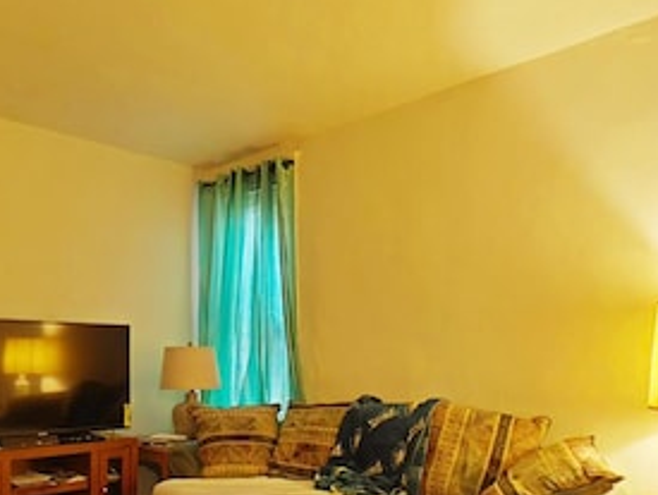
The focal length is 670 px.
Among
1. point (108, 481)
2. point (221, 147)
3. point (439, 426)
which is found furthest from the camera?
point (221, 147)

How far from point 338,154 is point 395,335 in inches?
47.8

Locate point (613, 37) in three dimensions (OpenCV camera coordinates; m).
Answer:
(1.23, -0.88, 3.24)

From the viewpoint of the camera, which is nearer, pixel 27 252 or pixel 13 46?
pixel 13 46

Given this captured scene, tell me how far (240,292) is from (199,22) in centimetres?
206

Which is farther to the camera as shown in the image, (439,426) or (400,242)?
(400,242)

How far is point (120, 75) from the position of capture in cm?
357

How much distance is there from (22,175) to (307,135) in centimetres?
180

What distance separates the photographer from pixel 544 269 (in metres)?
3.35

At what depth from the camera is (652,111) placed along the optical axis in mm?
3094

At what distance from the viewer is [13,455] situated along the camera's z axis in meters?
3.35

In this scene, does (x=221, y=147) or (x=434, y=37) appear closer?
(x=434, y=37)

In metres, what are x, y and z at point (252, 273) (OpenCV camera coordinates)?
(-0.55, 0.21, 4.67)

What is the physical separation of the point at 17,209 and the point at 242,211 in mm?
1460

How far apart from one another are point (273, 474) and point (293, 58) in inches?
85.1

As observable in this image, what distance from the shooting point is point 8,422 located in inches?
138

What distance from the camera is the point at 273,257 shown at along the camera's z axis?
4.56 m

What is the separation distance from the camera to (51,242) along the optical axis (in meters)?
4.25

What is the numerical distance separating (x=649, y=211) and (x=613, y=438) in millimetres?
999

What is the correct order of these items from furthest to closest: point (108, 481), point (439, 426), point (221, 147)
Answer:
point (221, 147)
point (108, 481)
point (439, 426)

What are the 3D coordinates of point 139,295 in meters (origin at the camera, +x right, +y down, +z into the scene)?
(-1.35, 0.36, 4.69)

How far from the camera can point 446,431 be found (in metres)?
3.14

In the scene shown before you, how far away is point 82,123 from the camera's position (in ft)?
13.9
